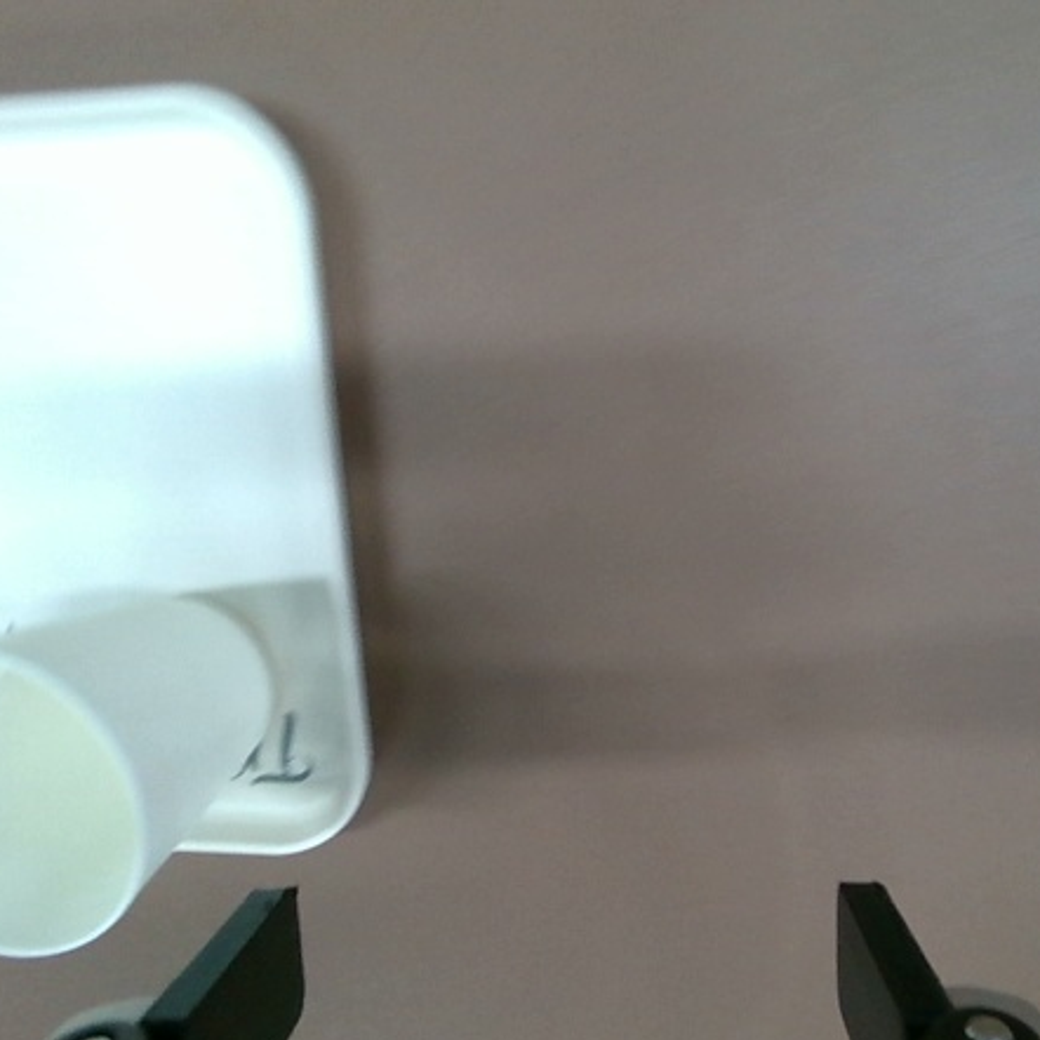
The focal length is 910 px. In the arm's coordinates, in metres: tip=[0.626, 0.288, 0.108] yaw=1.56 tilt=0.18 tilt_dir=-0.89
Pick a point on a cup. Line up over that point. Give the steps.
Cup: pixel (45, 758)
Where the gripper would land: (641, 682)
Error right in the picture ≈ -0.158 m
Error up in the picture ≈ -0.010 m
Picture right, in the arm's axes = (cos(yaw), sin(yaw)) = (cos(1.56), sin(1.56)) = (0.011, 1.000)
Picture up, in the arm's axes = (-sin(yaw), cos(yaw)) = (-1.000, 0.011)
Move = error right × picture right + error up × picture up = -0.158 × (0.011, 1.000) + (-0.010) × (-1.000, 0.011) = (0.008, -0.158) m
New position = tip + move = (0.626, 0.288) + (0.008, -0.158) = (0.634, 0.130) m
Length of the move = √(0.008² + (-0.158)²) = 0.158 m
Already lined up (within 0.02 m)? 0.158 ≥ 0.02, so no
